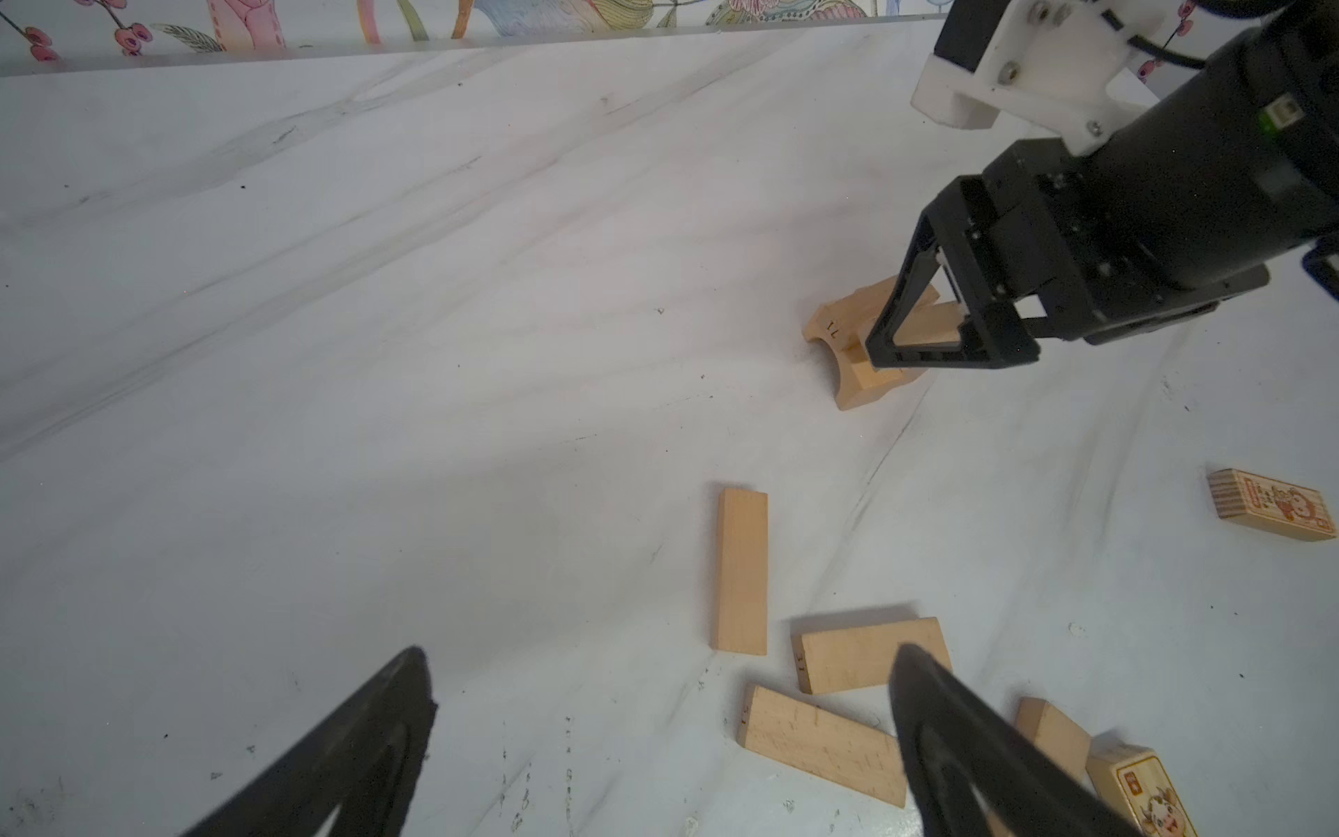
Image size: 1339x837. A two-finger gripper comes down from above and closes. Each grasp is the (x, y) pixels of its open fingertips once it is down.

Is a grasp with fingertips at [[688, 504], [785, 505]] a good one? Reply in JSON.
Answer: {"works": true}

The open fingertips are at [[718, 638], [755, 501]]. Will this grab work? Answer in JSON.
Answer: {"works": false, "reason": "too_narrow"}

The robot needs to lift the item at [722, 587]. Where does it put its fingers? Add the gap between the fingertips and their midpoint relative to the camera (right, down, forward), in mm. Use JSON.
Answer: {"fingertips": [[693, 563], [781, 575]], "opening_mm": 48, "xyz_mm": [40, 81, 251]}

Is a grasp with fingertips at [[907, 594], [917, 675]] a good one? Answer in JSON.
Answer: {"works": true}

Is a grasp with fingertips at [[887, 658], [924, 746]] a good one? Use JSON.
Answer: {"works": false, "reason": "finger_hits_object"}

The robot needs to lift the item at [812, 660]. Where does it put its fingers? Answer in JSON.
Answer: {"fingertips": [[810, 587], [907, 706]]}

